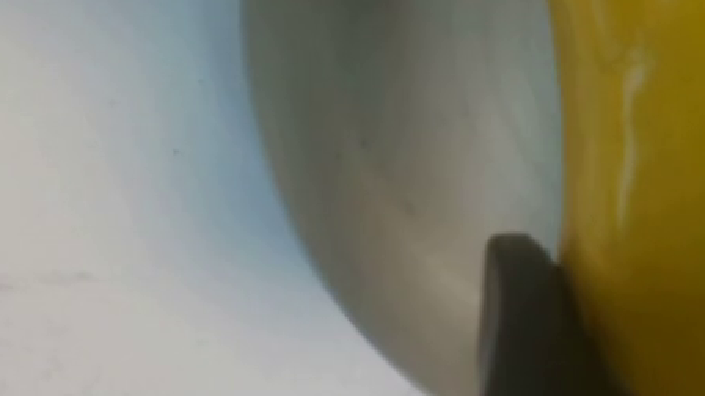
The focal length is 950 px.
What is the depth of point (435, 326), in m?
0.191
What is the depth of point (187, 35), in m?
0.179
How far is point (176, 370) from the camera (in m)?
0.210
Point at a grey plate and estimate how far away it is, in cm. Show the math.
Position in the image: (405, 80)
Opposite edges: (253, 87), (553, 57)
Span in the image = √((553 − 253)² + (87 − 57)²) = 301 px
Real span ≈ 5.6 cm
Depth = focal length × real span ÷ span in the image = 950 × 5.6 ÷ 301 = 17.7 cm
